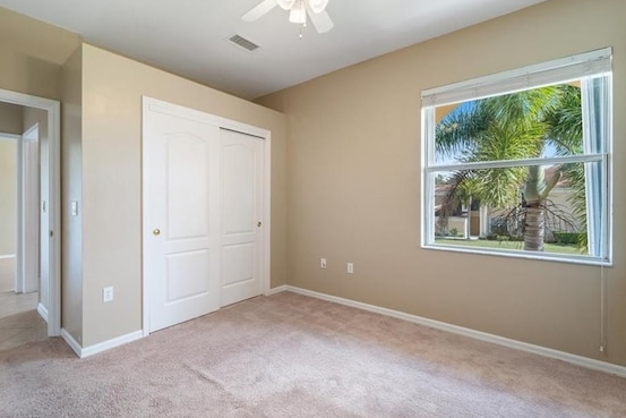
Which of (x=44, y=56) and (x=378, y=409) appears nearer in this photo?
(x=378, y=409)

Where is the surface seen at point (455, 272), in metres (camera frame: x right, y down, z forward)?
(1.36, 0.61, 2.91)

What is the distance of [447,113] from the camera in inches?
120

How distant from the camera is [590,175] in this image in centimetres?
241

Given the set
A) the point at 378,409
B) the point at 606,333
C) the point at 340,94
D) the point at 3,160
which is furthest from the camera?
the point at 3,160

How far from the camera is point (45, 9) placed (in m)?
2.41

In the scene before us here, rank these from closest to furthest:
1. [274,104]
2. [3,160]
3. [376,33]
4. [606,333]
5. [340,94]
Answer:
[606,333] < [376,33] < [340,94] < [274,104] < [3,160]

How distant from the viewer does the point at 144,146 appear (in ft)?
8.80

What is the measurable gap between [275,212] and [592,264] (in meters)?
3.20

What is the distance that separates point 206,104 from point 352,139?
1.70 m

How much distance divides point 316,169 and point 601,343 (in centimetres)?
306

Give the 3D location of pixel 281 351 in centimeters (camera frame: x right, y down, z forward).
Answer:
(-27, 119, 246)

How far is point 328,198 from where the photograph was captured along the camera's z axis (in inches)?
150

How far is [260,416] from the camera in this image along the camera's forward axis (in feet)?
5.54

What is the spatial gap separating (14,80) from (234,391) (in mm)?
3104

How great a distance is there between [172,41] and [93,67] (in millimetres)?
916

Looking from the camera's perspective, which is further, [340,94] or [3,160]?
[3,160]

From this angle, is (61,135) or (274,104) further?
(274,104)

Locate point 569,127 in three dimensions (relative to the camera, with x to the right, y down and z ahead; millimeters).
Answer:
(2069, -658, 2515)

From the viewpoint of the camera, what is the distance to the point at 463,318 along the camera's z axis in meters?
2.86

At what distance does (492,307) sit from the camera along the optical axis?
2709mm

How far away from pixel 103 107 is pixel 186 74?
1.56m

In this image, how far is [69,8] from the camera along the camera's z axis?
2.41 metres
